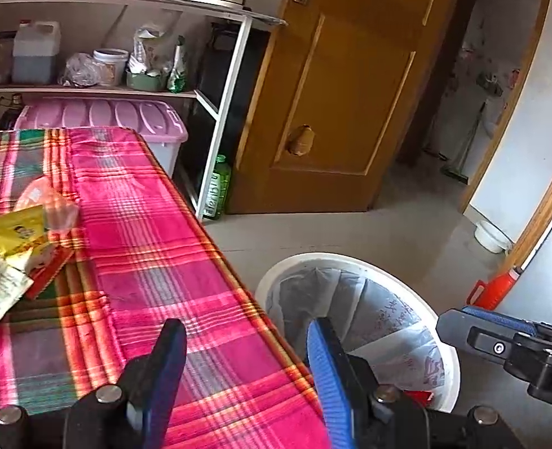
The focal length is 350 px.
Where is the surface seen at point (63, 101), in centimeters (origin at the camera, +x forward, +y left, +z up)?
(97.8, 71.7, 43.4)

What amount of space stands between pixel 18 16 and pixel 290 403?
1.320 meters

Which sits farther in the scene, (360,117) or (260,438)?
(360,117)

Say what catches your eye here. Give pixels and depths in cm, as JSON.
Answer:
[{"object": "plaid tablecloth", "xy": [149, 244], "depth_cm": 27.5}]

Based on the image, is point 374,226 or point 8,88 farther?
point 374,226

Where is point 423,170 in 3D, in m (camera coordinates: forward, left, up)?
(2.898, -1.325, 0.483)

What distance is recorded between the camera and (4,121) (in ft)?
2.977

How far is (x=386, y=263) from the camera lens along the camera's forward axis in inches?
55.08

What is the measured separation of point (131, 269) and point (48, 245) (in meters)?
0.067

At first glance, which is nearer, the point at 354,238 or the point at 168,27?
the point at 168,27

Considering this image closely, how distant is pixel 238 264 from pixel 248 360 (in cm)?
89.6

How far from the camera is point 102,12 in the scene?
0.970 meters

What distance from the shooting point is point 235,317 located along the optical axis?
241 millimetres

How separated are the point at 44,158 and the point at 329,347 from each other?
0.378 meters

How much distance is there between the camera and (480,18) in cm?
242.8

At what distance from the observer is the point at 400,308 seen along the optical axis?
418 millimetres

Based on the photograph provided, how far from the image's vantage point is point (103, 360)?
0.570ft

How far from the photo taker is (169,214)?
31.6 centimetres
